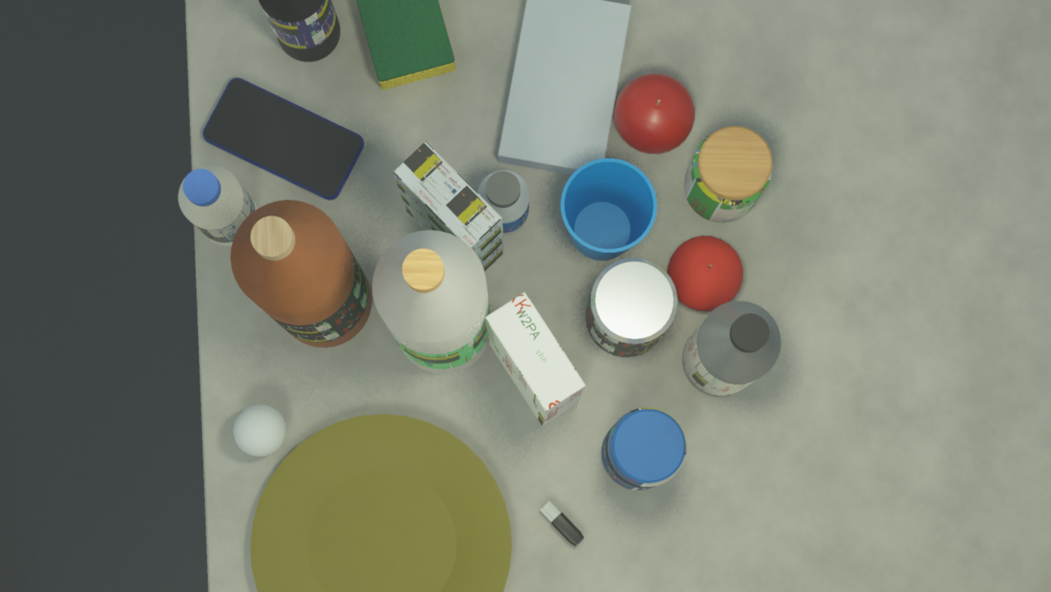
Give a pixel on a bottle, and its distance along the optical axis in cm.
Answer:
[215,203], 133.5 cm

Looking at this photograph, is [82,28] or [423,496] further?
[82,28]

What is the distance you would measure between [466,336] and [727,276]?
0.274 m

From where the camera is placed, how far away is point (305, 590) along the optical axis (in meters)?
1.388

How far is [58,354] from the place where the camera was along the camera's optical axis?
227.2 cm

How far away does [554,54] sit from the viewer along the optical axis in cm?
144.4

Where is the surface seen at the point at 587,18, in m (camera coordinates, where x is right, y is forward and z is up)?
(0.058, 1.449, 0.258)

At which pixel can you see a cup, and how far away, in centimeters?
[608,207], 144.6 centimeters

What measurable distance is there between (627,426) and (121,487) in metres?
1.175

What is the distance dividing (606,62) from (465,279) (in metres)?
0.358

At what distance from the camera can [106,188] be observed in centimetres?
231.0

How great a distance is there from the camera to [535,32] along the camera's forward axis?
144.7cm

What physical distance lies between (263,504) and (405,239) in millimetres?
332

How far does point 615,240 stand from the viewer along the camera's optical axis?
1.441 m

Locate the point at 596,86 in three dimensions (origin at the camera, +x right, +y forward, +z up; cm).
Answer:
(6.5, 143.9, 19.4)

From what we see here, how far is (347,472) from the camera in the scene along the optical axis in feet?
4.613

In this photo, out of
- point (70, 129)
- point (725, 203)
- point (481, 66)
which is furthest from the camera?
point (70, 129)

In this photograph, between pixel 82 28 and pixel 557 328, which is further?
pixel 82 28

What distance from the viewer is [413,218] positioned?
4.735ft
